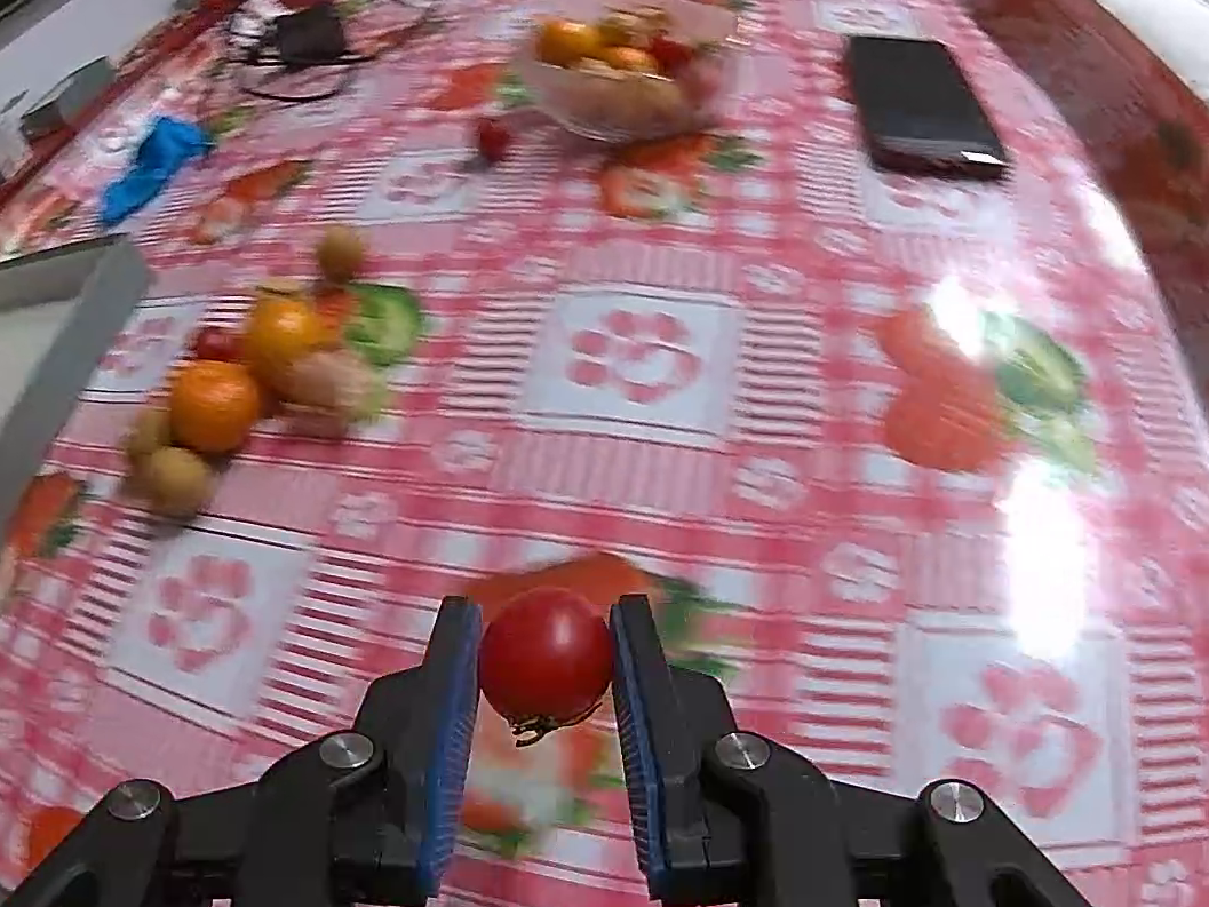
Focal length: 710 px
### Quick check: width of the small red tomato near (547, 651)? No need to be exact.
2 cm

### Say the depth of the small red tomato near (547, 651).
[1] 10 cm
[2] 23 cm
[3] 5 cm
1

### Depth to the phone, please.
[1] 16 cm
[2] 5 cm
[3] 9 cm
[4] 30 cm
4

